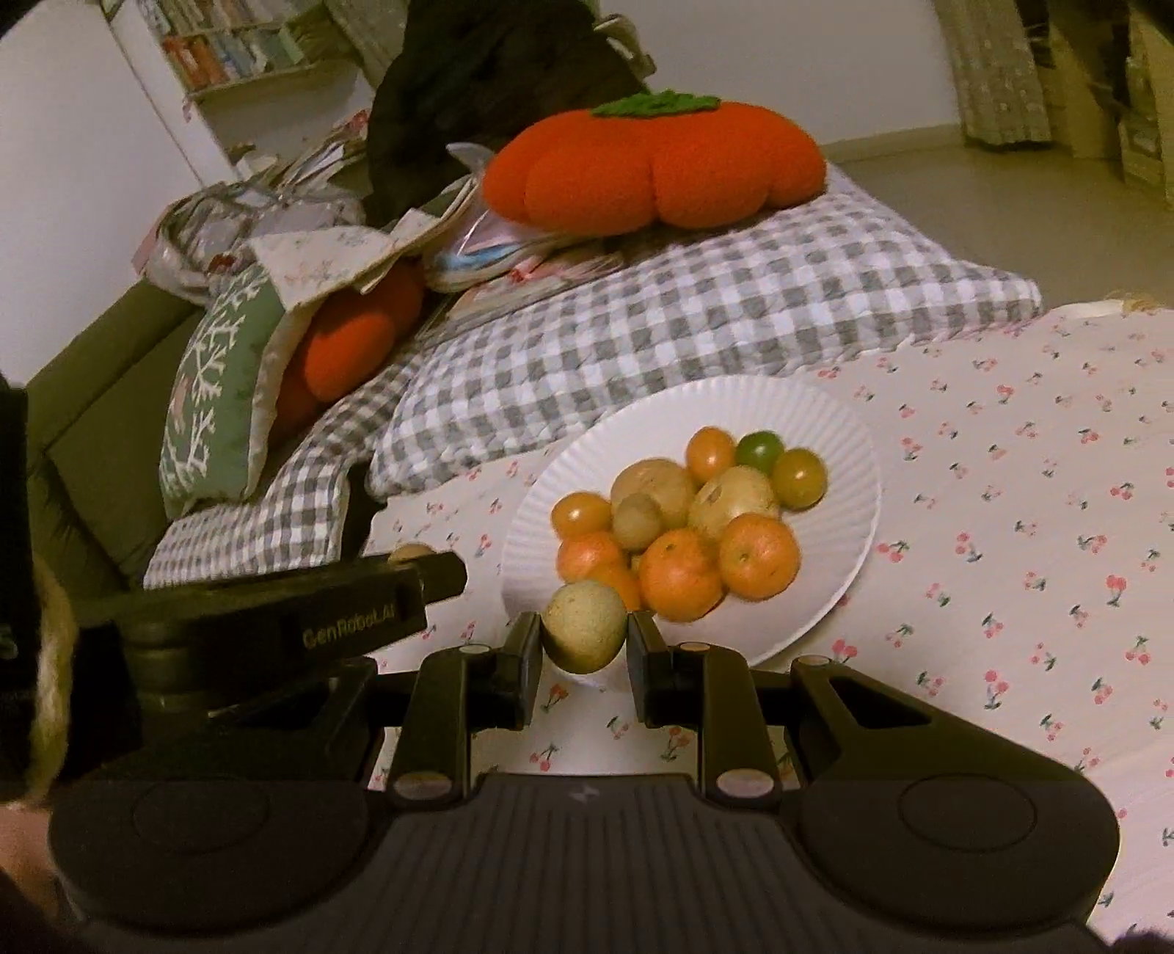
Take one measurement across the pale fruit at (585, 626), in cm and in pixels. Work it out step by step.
True span ≈ 2.3 cm
Edge pixels: (578, 582), (593, 672)
Apparent span = sqrt((593 - 578)^2 + (672 - 582)^2) = 91 px
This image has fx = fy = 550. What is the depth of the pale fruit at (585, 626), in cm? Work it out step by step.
Distance from the camera = focal length * true span / apparent span = 550 * 2.3 / 91 = 13.9 cm
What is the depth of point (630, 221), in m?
0.437
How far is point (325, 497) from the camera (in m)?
0.452
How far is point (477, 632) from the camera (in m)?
0.336
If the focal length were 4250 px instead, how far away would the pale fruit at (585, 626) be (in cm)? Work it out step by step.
Distance from the camera = focal length * true span / apparent span = 4250 * 2.3 / 91 = 107.4 cm
